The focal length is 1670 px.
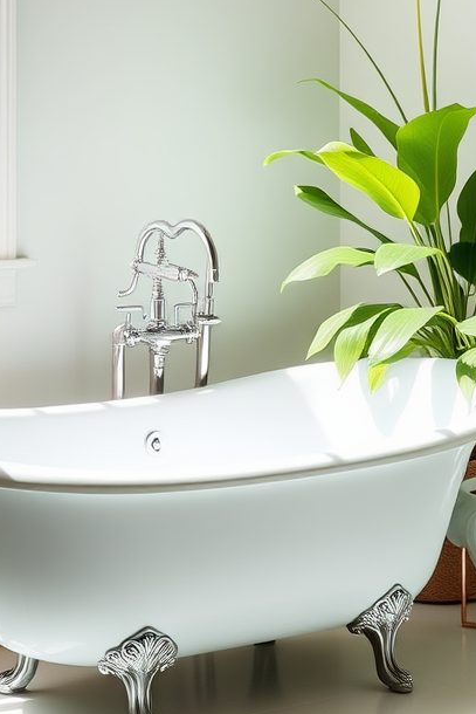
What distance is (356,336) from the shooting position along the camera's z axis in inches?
134

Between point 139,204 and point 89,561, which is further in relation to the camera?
point 139,204

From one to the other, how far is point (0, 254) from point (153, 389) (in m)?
0.45

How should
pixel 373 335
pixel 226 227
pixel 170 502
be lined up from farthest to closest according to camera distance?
pixel 226 227, pixel 373 335, pixel 170 502

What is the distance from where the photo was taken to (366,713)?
10.6ft

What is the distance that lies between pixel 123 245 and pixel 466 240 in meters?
0.79

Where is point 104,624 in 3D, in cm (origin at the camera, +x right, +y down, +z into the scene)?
(-23, 45, 293)

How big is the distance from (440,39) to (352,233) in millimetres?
575

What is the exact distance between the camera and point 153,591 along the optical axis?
292cm

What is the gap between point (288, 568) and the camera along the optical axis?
3048 mm

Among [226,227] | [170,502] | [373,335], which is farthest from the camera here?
[226,227]

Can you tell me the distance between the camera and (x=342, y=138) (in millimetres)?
4237

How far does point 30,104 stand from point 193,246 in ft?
1.77

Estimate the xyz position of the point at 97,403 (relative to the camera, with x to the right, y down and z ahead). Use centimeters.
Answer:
(-29, 10, 355)

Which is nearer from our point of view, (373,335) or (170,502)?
(170,502)

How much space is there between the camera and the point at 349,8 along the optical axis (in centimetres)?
419

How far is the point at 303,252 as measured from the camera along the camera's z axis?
418cm

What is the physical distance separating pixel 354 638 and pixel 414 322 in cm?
77

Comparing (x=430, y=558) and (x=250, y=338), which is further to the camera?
(x=250, y=338)

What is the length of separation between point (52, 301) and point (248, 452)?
571 millimetres

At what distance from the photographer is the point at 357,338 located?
340 centimetres

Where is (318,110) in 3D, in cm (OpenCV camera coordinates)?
(20, -62, 419)

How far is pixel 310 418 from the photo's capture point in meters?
3.64
